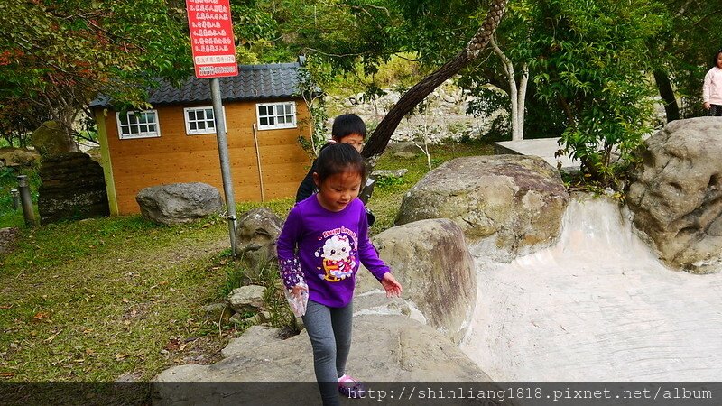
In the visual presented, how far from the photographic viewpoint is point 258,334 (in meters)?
4.32

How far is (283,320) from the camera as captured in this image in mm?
4668

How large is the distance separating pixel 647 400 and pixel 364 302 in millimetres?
2760

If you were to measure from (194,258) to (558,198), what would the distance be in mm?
5121

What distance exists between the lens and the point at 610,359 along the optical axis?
5199 mm

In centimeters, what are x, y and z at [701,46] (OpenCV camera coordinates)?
(814, -374, 1269)

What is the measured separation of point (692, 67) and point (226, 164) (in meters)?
11.6

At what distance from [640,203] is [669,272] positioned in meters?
0.90

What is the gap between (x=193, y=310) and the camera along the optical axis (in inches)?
231

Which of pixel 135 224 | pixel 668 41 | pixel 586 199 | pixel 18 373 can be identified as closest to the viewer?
pixel 18 373

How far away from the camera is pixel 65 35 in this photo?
6035mm

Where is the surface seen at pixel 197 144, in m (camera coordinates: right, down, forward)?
(-3.61, -1.28, 11.70)

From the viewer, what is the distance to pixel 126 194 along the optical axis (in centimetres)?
1170

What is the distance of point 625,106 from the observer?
6.65m

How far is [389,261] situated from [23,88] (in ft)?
21.9

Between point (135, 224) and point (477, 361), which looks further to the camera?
point (135, 224)

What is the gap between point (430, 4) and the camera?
9.82m

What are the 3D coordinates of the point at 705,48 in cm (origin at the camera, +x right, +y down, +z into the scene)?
(821, -369, 1267)

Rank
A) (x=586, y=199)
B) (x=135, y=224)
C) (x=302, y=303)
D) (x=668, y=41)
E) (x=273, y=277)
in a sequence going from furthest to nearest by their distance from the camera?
(x=668, y=41) > (x=135, y=224) > (x=586, y=199) > (x=273, y=277) > (x=302, y=303)

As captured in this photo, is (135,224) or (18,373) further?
(135,224)

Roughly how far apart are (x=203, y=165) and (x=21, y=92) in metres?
4.25

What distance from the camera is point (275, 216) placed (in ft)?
22.4

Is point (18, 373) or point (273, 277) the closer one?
point (18, 373)
